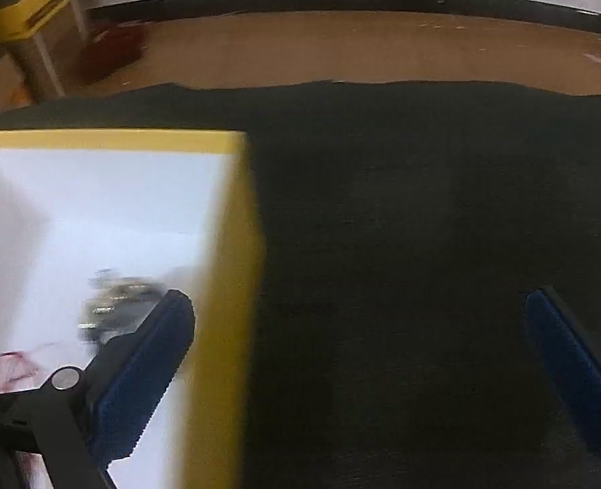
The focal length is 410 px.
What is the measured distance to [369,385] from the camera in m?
0.25

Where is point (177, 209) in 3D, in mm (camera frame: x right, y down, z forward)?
(-87, -22, 277)

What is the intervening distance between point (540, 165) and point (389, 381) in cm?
25.1

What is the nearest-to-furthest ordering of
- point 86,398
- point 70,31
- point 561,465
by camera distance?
point 86,398
point 561,465
point 70,31

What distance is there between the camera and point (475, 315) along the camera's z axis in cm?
26.5

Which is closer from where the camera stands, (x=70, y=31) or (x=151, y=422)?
(x=151, y=422)

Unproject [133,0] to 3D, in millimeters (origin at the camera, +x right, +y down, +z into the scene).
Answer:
(-706, -925, 1312)

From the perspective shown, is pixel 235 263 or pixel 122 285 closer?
pixel 235 263

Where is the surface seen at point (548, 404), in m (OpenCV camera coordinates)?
(0.160, 0.117, 0.223)

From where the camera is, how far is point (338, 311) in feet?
0.90

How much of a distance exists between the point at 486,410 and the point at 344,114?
0.29m

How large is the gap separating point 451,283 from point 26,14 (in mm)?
1235

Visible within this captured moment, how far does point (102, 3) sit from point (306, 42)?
0.90 meters

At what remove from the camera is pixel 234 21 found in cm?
134.6

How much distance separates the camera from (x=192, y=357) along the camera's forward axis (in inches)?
6.05

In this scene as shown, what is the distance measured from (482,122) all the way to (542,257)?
0.533ft

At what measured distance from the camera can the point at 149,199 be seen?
0.27 meters

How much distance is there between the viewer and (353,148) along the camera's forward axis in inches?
13.98

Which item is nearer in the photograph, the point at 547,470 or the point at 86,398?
the point at 86,398

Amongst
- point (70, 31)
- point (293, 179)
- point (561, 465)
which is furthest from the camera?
point (70, 31)

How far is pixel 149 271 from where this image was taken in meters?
0.29

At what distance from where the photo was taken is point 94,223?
1.022 feet

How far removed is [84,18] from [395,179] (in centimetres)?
139.6
